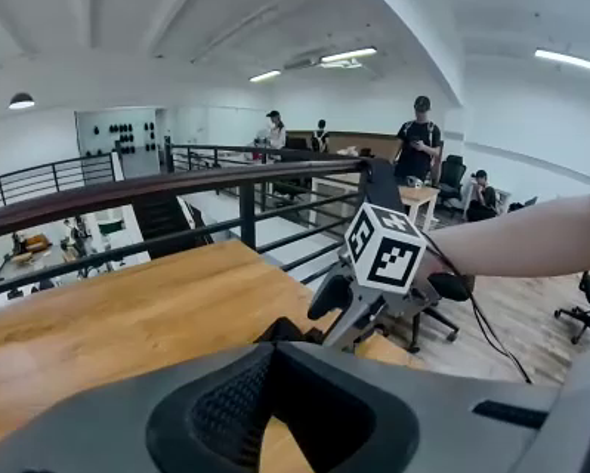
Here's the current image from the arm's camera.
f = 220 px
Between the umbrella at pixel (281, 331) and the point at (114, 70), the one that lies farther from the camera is the point at (114, 70).
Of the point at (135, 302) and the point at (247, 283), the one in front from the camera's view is the point at (135, 302).
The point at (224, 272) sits 0.60 m from the camera.
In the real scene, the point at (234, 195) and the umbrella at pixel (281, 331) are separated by 3.79 m, point to point.
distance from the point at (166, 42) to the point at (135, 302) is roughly 5.87 m
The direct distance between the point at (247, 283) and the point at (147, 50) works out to 6.37 m.
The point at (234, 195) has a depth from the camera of 3.86 m.
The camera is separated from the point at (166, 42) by 3.44 m.
